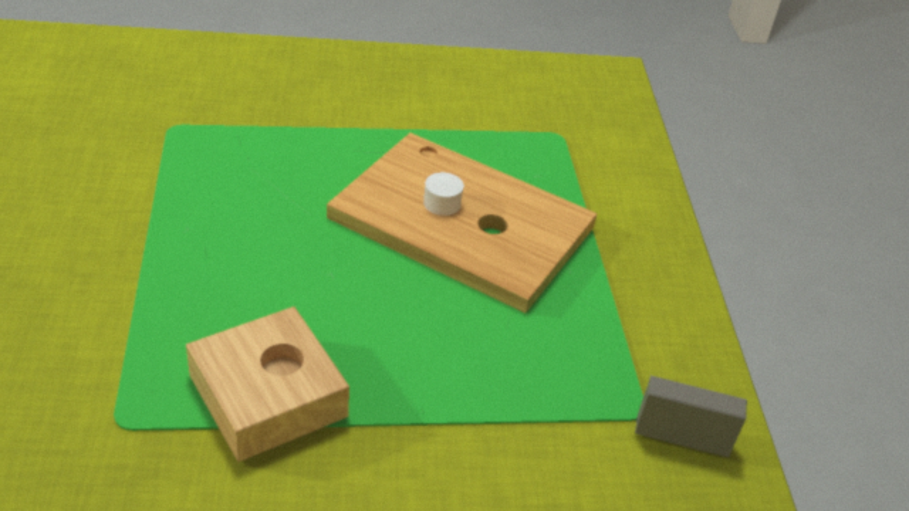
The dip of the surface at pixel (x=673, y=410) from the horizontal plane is 90 degrees.
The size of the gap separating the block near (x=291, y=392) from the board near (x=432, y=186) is 4 inches.
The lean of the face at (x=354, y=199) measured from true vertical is 90 degrees.
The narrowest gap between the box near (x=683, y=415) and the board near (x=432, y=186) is 4 inches.
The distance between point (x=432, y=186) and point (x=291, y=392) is 8 inches.
